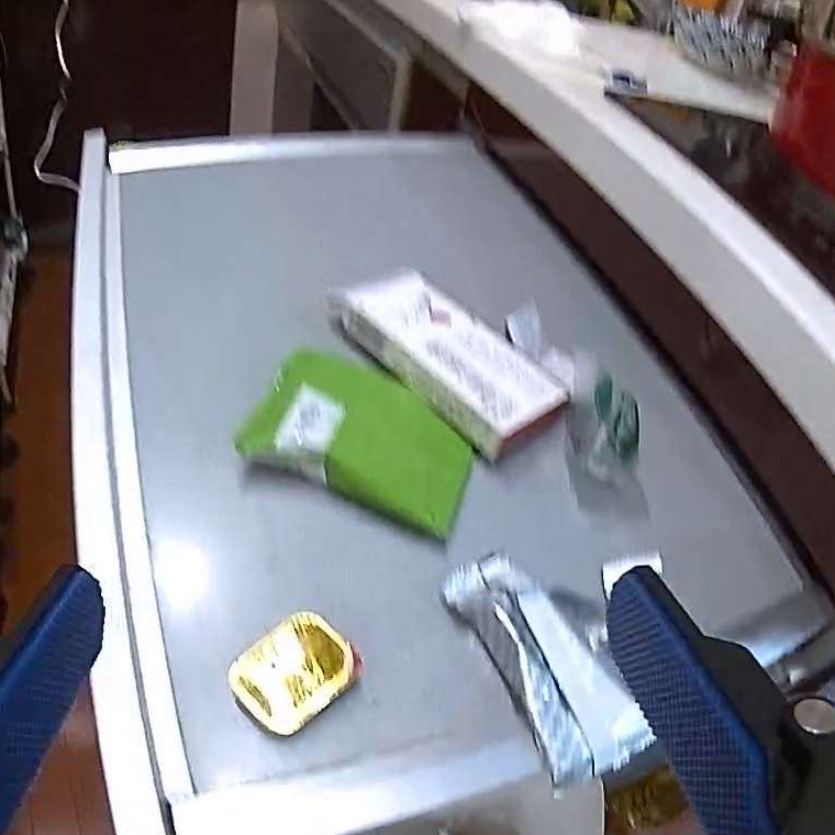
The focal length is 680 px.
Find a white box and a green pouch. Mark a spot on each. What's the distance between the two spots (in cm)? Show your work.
White box: at (489, 390), depth ≈ 36.6 cm
Green pouch: at (343, 424), depth ≈ 34.0 cm
Gap in the image plane ≈ 8.2 cm
Depth gap = 36.6 - 34.0 = 2.6 cm
Distance = sqrt(gap in the image plane^2 + depth gap^2) = sqrt(8.2^2 + 2.6^2) = 8.6 cm
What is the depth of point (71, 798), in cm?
77.6
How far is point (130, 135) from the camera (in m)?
1.41
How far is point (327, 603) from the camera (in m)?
0.30
